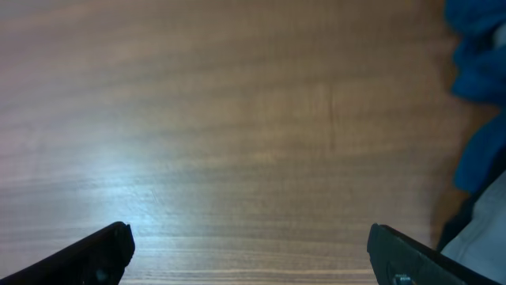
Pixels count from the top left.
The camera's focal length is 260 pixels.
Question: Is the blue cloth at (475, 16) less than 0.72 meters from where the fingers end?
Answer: yes

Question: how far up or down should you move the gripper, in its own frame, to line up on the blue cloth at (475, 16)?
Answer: 0.081 meters up

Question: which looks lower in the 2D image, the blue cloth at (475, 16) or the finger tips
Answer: the finger tips

